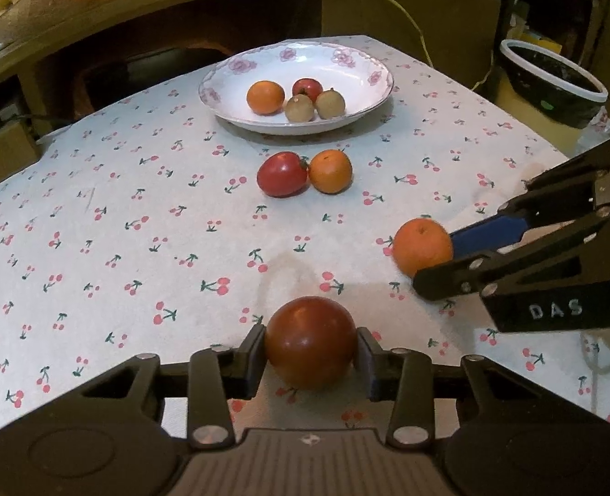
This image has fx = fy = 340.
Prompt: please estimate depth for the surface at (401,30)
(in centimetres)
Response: About 47.4 cm

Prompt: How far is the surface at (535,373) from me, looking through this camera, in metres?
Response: About 0.153 m

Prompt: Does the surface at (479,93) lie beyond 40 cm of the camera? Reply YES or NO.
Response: YES

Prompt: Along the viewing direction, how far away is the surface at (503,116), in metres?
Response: About 0.310 m

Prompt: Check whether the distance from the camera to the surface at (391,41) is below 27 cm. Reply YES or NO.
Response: NO

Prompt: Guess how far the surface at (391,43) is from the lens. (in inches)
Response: About 19.2 in

